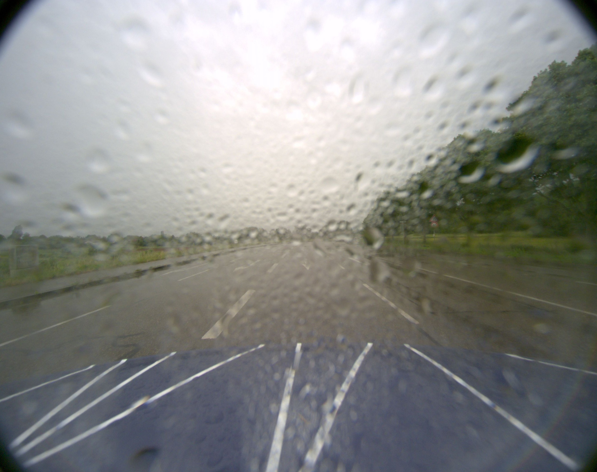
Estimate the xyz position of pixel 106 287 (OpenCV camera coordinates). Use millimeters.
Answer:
(-7592, 1940, 8260)

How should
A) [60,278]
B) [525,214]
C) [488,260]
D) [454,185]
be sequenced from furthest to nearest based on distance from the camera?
1. [525,214]
2. [454,185]
3. [488,260]
4. [60,278]

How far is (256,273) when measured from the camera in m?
9.66

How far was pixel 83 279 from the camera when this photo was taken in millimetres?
9225

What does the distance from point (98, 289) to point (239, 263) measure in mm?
6814

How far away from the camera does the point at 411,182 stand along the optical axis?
30.7 meters

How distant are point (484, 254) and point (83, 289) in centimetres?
2091

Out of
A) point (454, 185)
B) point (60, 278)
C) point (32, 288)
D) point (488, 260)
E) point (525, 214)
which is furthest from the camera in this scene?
point (525, 214)

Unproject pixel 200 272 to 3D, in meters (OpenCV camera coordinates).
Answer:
(-5.20, 1.76, 10.94)

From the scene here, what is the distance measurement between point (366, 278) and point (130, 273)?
1134 cm

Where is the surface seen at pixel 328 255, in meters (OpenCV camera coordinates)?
(2.33, 1.43, 17.19)

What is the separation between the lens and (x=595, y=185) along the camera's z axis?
41.1 feet

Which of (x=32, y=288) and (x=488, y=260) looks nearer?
(x=32, y=288)

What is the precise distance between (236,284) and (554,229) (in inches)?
2405

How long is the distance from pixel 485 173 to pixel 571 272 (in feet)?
27.7

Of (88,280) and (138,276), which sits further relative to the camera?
(138,276)

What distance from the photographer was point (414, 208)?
2921cm

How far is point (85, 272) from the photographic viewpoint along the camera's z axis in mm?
10191

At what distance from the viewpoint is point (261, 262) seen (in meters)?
13.8

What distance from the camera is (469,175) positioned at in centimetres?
1923

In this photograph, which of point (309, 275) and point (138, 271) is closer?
point (309, 275)

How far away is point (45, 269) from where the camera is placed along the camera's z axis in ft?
35.8

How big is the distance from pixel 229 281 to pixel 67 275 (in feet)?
24.5
